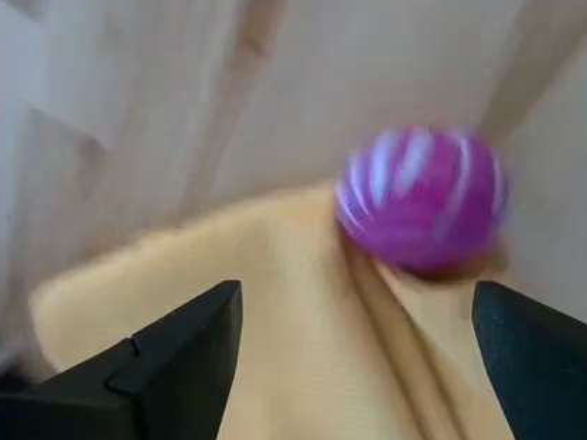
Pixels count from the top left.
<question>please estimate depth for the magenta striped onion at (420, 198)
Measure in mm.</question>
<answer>143 mm</answer>
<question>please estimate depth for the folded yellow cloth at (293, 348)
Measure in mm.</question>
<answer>189 mm</answer>
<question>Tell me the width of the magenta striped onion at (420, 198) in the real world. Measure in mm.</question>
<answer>56 mm</answer>
